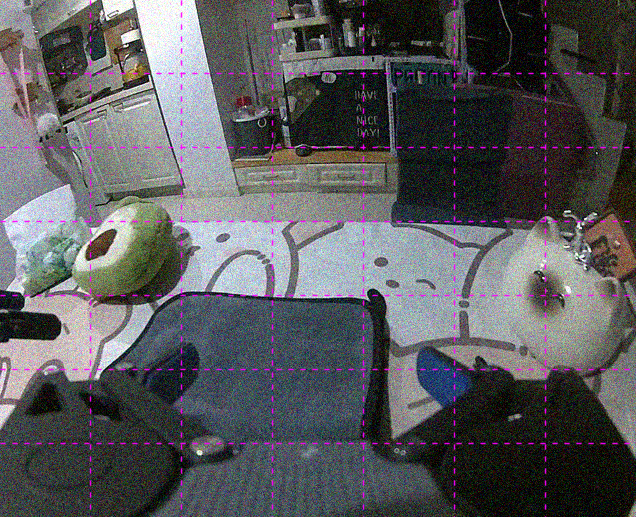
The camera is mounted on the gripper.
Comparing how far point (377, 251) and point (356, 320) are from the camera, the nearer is point (356, 320).
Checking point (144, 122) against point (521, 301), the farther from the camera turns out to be point (144, 122).
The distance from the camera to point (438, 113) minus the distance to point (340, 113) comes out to -96.5 centimeters.
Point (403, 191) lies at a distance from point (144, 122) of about 191.4 centimeters.
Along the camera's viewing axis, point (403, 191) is 113.1 centimeters out.
